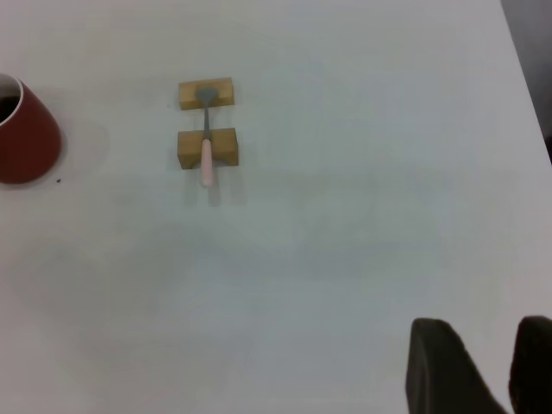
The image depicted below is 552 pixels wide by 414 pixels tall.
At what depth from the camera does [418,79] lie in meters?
0.632

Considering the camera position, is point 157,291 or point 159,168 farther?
point 159,168

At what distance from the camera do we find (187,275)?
0.514 metres

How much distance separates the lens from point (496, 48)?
65.4 centimetres

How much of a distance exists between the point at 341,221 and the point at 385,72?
214 mm

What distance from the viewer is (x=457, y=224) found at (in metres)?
0.534

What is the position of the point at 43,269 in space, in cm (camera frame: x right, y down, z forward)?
(-22.4, 5.7, 52.0)

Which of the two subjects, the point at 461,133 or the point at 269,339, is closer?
the point at 269,339

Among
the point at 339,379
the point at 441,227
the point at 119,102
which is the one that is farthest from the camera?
the point at 119,102

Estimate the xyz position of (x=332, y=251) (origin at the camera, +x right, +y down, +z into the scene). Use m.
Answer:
(0.061, 0.040, 0.523)

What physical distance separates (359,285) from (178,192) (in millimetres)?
212

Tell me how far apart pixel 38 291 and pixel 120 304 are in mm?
82

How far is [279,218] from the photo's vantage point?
0.543 m

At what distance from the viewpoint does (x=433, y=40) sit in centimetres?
66.3

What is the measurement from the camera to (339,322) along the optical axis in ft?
1.598

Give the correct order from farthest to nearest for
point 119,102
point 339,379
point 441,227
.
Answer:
point 119,102 → point 441,227 → point 339,379

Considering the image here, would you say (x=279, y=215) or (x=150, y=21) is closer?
(x=279, y=215)

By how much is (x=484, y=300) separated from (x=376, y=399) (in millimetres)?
140

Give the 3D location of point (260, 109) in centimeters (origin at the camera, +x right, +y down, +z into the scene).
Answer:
(-1.2, -12.0, 61.6)

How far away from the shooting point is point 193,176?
0.572 metres

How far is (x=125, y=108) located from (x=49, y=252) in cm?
19.3

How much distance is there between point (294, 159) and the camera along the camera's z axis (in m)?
0.580

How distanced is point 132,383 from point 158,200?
188 mm
